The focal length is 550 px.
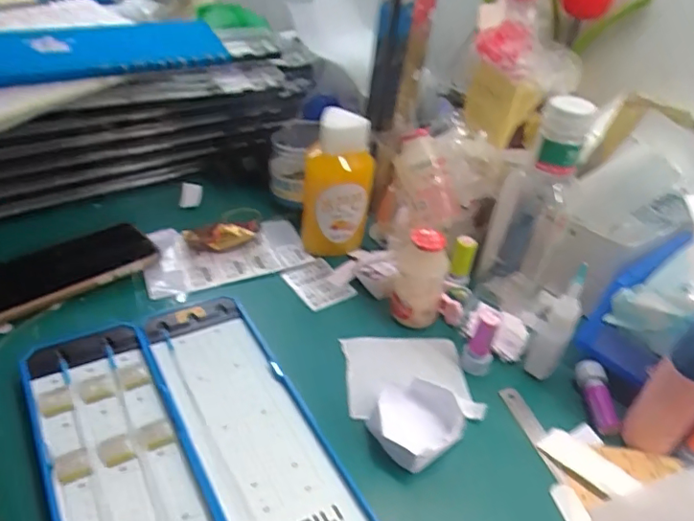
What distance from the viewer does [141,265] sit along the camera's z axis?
0.525m

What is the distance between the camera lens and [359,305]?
1.761 ft

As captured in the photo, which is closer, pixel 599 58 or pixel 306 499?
pixel 306 499

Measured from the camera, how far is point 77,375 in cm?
42.6

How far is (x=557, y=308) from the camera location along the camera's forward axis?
455 millimetres

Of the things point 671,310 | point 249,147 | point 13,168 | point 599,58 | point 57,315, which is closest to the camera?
point 671,310

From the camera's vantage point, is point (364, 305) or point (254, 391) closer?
point (254, 391)

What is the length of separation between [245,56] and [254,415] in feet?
1.460

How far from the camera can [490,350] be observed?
49.2 cm

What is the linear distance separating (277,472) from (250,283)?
21.3 centimetres

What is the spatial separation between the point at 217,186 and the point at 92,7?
224mm

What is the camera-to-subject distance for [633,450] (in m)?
0.423

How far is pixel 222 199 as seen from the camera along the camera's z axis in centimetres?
65.2

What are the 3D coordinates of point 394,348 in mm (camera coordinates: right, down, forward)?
(43, 80, 506)

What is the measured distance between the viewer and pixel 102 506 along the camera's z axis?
0.354m

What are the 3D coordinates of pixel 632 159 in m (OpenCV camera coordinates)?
(0.257, -0.091, 0.497)

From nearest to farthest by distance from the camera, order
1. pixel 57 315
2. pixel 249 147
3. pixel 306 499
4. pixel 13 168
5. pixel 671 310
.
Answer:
pixel 306 499
pixel 671 310
pixel 57 315
pixel 13 168
pixel 249 147

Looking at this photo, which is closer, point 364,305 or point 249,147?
point 364,305

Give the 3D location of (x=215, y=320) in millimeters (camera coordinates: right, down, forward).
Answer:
(-117, 53, 490)

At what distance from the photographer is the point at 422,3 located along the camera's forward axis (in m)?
0.549

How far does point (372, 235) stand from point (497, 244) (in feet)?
0.458

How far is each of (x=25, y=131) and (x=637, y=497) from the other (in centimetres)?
59.4

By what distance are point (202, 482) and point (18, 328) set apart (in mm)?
223
